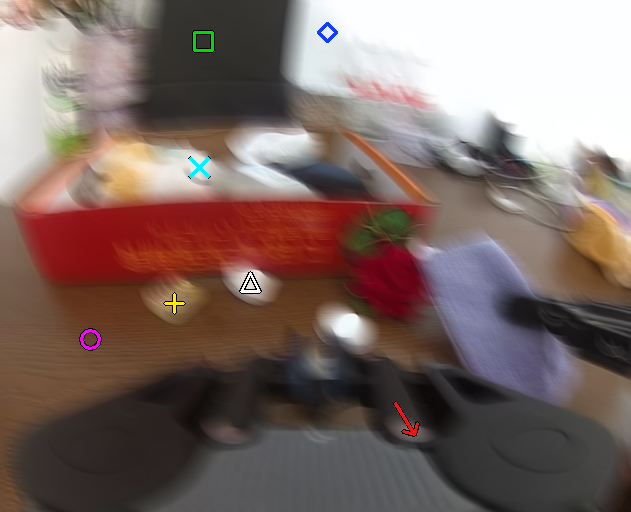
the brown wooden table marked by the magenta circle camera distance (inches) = 6.7
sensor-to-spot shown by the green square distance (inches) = 16.2
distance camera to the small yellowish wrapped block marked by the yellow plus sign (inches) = 7.7
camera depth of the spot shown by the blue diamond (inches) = 20.7
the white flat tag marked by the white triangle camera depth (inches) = 8.8
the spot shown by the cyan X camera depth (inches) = 10.5
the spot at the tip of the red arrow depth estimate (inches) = 2.2
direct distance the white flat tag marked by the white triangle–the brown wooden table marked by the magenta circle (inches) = 5.0
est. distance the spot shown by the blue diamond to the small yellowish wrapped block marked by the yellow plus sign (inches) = 23.9
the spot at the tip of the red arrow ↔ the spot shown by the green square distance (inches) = 22.6
